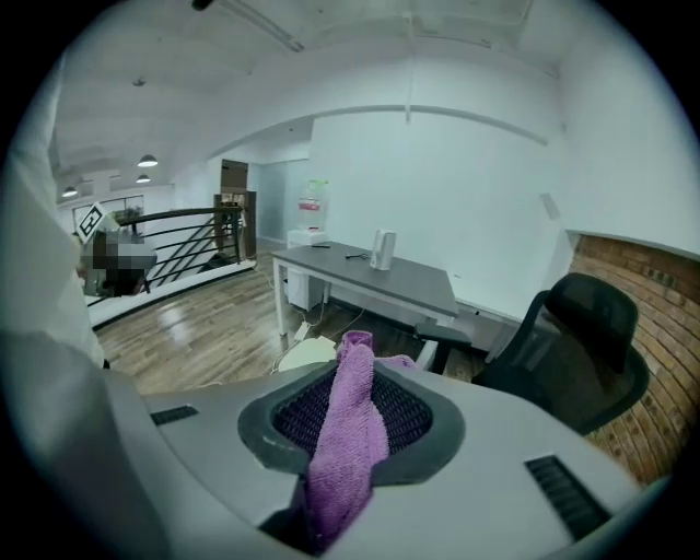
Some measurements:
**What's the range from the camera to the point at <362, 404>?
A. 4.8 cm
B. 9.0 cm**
B

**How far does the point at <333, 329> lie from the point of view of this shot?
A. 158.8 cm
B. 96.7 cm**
A

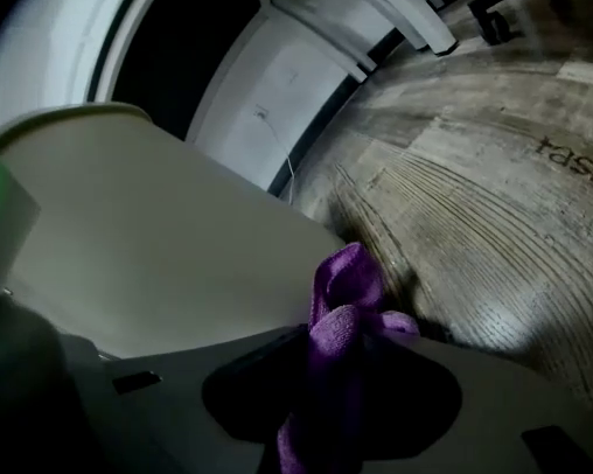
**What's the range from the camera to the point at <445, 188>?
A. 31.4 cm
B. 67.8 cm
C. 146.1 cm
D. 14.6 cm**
D

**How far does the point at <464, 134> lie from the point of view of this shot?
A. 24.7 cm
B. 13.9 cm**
B

